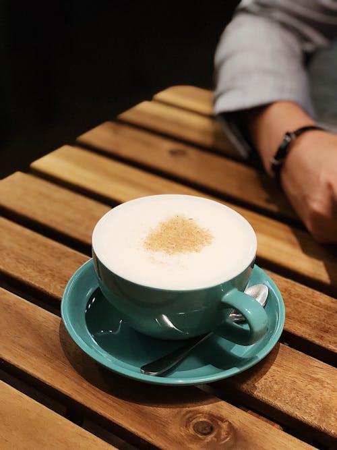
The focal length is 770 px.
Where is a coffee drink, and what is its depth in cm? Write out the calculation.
Location: (174, 242)
Endpoints: (92, 239), (255, 245)
Apparent size = √((255 - 92)² + (245 - 239)²) = 163 px
True size ≈ 11.2 cm
Distance = focal length · true size / apparent size = 770 · 11.2 / 163 = 52.9 cm
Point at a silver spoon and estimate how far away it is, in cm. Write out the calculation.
Location: (197, 341)
Endpoints: (145, 374), (267, 289)
Apparent size = √((267 - 145)² + (374 - 289)²) = 149 px
True size ≈ 9.9 cm
Distance = focal length · true size / apparent size = 770 · 9.9 / 149 = 51.2 cm
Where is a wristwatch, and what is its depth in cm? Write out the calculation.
Location: (286, 148)
Endpoints: (271, 168), (308, 125)
Apparent size = √((308 - 271)² + (168 - 125)²) = 57 px
True size ≈ 5.4 cm
Distance = focal length · true size / apparent size = 770 · 5.4 / 57 = 72.9 cm
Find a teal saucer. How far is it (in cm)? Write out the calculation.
Location: (145, 349)
Endpoints: (65, 324), (269, 351)
Apparent size = √((269 - 65)² + (351 - 324)²) = 206 px
True size ≈ 14.2 cm
Distance = focal length · true size / apparent size = 770 · 14.2 / 206 = 53.1 cm
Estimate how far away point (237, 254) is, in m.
0.524
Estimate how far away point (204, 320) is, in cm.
51.0
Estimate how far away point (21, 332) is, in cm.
54.5
